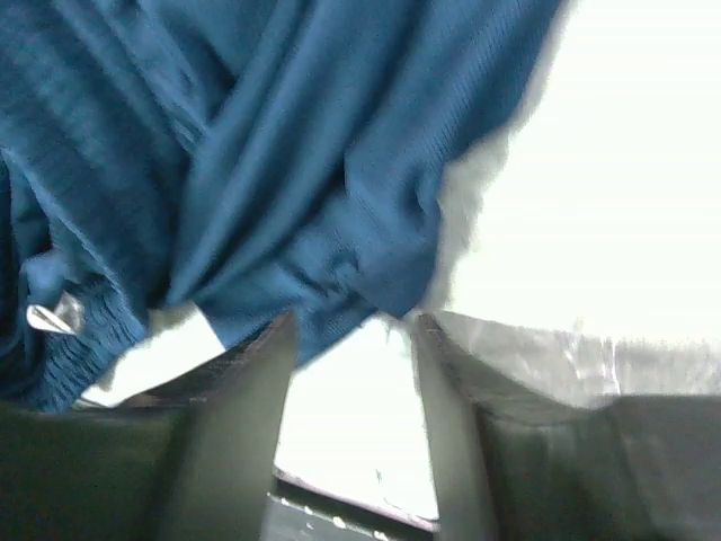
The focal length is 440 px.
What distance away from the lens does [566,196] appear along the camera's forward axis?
0.412ft

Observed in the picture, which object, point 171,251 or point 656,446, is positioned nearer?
point 656,446

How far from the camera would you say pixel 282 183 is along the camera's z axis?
15.6 centimetres

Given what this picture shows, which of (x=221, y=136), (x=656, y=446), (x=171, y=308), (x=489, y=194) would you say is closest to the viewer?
(x=656, y=446)

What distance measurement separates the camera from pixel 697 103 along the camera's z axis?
10.7cm

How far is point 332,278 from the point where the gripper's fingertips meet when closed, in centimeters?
2.0

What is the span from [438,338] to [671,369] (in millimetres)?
66

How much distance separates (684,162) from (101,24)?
0.199 m

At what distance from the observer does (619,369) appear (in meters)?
0.127

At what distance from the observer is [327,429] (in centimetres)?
18.8

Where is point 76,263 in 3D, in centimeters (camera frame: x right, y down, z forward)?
(-13.2, -0.2, 19.7)

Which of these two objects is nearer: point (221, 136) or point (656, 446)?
point (656, 446)

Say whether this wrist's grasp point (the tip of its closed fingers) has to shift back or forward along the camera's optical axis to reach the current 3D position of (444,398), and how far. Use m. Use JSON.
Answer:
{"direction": "back", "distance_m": 0.059}

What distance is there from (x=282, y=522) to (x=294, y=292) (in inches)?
4.82

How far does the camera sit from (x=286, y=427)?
0.200 metres

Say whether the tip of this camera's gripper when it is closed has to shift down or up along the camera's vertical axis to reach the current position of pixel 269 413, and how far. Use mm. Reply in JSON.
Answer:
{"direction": "down", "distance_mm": 19}

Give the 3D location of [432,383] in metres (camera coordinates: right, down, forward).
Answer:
(0.016, 0.029, 0.110)

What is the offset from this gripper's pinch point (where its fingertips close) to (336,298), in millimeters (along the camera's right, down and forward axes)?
(-7, -8, 14)

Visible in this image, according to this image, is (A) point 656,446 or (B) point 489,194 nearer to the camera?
(A) point 656,446

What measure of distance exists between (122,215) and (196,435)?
139 mm

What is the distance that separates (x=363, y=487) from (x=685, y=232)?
0.490 ft

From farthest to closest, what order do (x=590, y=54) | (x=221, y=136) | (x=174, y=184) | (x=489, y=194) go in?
(x=174, y=184) → (x=221, y=136) → (x=489, y=194) → (x=590, y=54)

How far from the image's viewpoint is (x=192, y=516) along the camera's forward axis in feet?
0.234

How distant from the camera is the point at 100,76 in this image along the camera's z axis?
0.167 metres

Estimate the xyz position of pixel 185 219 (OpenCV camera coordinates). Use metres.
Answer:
(-0.076, -0.020, 0.181)

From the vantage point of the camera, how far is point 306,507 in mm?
203

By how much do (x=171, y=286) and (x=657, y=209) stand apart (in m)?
0.180
